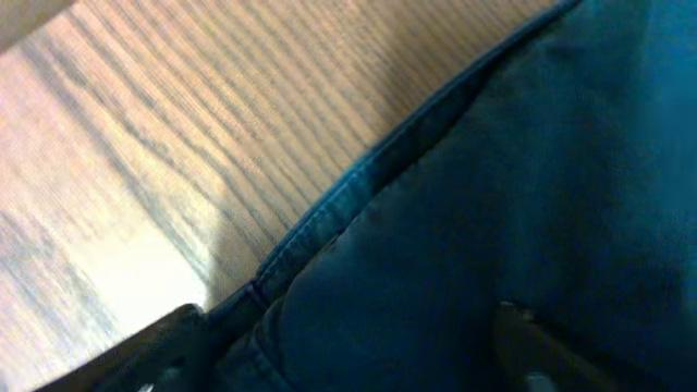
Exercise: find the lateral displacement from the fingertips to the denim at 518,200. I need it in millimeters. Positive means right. 51
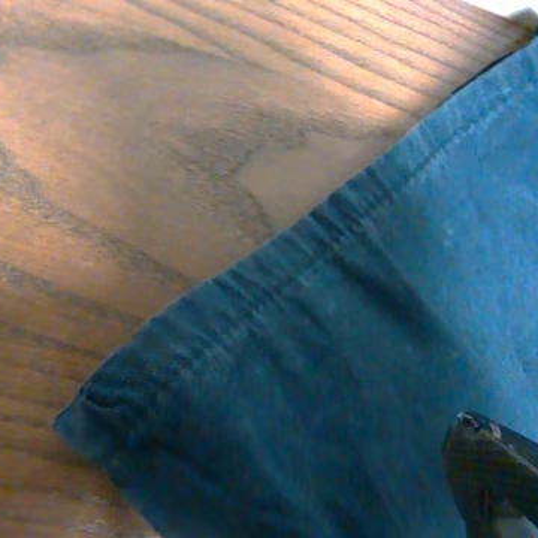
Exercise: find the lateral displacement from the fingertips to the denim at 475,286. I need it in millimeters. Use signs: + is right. 82
